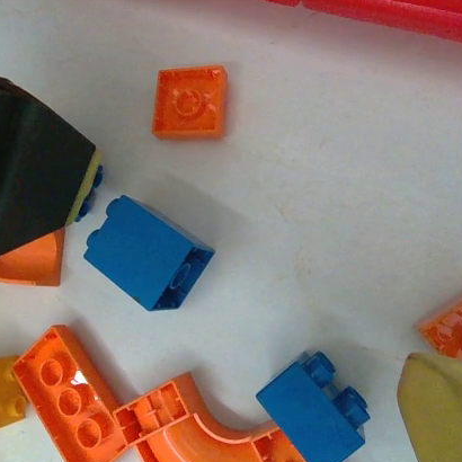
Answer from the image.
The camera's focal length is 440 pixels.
Comparing how far the blue lego at (312,412) and the orange arch at (205,446) are from the camera, the nearer is the blue lego.
The span of the upside-down orange square lego at (189,100) from edge to edge is 34 mm.
The depth at the flat orange lego at (64,396) is 201 mm.
